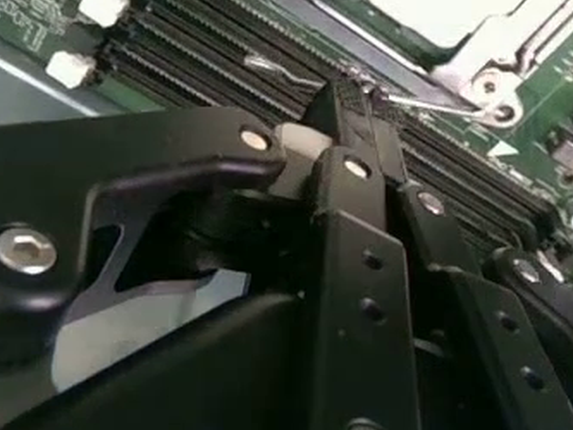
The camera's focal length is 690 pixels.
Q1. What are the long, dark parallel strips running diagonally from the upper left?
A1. They look like memory slots on a computer motherboard.

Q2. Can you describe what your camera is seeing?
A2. A black mechanical gripper is reaching over a green circuit board, with its fingertips near a thin metal rod and a row of long black slots.

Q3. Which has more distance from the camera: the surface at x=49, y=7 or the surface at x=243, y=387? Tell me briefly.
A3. Looks like the surface at x=49, y=7.

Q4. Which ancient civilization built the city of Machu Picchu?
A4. The Inca

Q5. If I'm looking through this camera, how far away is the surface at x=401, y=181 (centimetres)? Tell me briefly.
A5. 12.7 centimeters.

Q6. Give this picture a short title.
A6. Gripper over a circuit board

